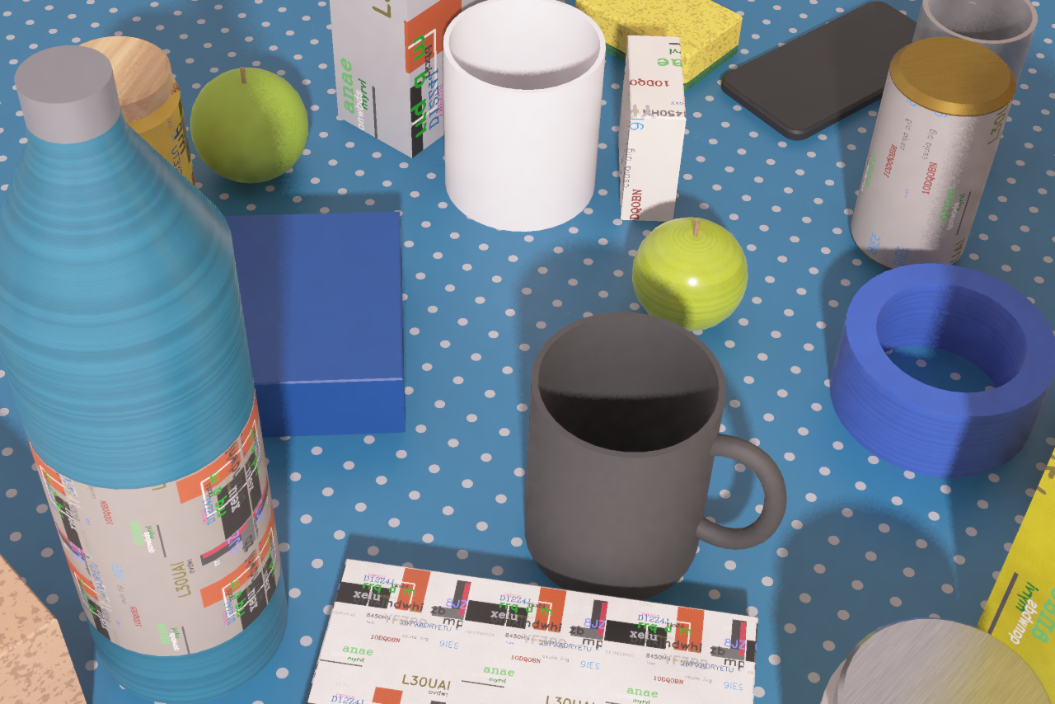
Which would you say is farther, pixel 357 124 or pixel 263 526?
pixel 357 124

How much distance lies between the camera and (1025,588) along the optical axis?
66.6 cm

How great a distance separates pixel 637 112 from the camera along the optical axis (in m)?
0.85

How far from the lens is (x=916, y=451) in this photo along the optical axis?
776mm

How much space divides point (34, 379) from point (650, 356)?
29.3 centimetres

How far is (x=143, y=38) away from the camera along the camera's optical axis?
1.02 metres

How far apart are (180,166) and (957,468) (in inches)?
17.24

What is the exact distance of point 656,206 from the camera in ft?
2.96

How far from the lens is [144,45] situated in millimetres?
820

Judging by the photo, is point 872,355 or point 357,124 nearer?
point 872,355

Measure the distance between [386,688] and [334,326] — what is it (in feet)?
0.66

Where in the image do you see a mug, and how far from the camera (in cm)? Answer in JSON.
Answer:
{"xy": [522, 133], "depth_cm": 84.7}

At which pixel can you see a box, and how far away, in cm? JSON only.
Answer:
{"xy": [651, 128], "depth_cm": 85.8}

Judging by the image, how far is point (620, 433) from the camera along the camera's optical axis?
76.6 cm

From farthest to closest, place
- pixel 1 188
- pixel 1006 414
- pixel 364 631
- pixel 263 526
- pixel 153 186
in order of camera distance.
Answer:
pixel 1 188
pixel 1006 414
pixel 364 631
pixel 263 526
pixel 153 186

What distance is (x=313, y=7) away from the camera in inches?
41.14

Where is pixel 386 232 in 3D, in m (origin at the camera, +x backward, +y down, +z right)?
(-0.836, -0.064, -0.076)

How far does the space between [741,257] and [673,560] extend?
18.6 centimetres

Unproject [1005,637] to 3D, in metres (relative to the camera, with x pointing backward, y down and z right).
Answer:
(-0.693, 0.128, 0.213)
